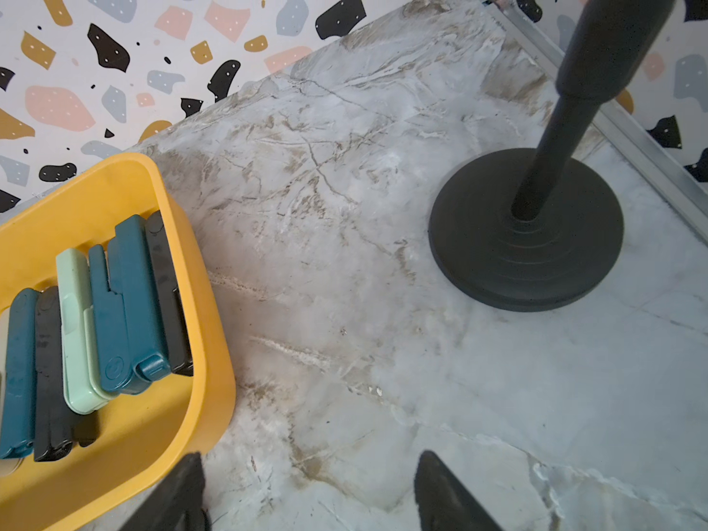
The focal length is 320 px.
Input: fingertips to the yellow box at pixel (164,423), forward component along the gripper's pointing direction only?
Output: 11.6 centimetres.
Input: How far to the side of the end effector does the yellow box lie?
Output: Left: 11.4 centimetres.
